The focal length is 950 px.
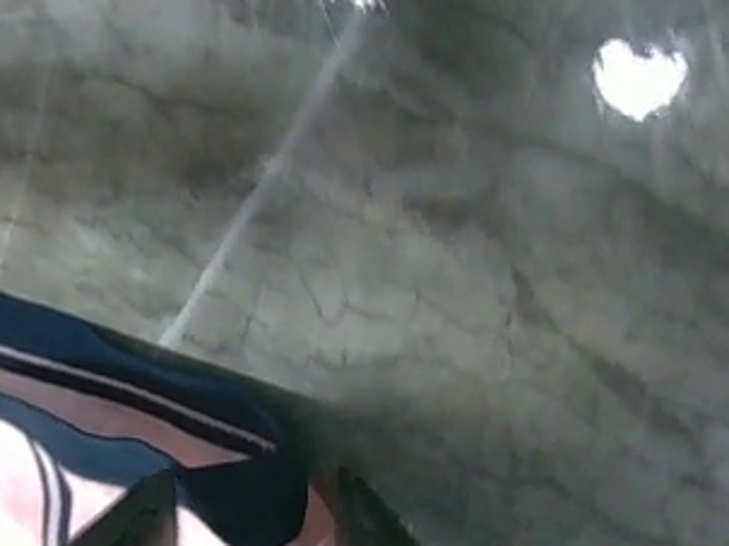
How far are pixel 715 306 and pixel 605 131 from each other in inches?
0.86

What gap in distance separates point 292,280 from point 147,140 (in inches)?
1.26

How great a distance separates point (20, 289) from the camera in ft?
0.61

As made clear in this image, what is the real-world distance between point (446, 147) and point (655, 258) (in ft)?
0.09

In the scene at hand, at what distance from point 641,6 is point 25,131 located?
0.11 m

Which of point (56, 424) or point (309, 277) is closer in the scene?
point (309, 277)

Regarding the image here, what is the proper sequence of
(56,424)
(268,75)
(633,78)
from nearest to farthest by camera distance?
(633,78) → (268,75) → (56,424)

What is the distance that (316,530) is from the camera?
0.496ft

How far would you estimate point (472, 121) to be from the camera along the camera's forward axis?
0.366ft

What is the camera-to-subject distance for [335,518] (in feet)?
0.50

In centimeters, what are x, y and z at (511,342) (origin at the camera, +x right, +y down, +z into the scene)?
(1.8, 0.9, 12.0)

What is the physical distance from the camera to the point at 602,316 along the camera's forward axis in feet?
0.36

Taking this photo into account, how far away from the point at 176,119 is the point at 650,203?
70mm

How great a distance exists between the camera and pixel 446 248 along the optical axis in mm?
120

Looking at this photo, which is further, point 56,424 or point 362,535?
point 56,424

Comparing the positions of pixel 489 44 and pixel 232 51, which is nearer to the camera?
pixel 489 44

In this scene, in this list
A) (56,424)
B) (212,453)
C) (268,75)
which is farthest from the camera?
(56,424)

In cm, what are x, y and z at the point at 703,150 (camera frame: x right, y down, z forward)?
(3.3, -1.2, 9.8)

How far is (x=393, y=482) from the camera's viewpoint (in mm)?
142

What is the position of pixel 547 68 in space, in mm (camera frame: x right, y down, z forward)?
(19, -21, 104)

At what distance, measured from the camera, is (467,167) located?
0.11m

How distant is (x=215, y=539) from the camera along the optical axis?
0.16 metres
